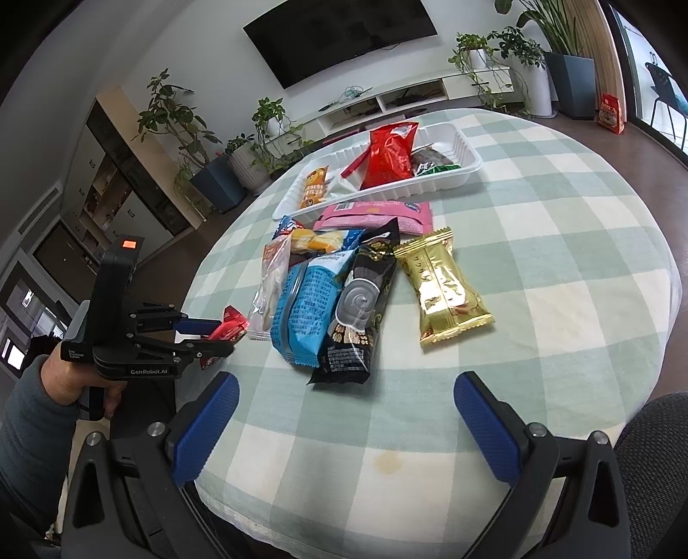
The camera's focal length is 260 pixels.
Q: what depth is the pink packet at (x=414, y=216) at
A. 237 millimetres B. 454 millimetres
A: A.
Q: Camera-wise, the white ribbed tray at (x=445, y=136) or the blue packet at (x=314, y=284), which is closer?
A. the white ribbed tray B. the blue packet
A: B.
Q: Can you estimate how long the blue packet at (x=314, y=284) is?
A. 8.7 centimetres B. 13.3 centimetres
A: A.
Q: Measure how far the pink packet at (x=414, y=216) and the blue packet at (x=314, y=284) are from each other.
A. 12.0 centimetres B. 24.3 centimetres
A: A.
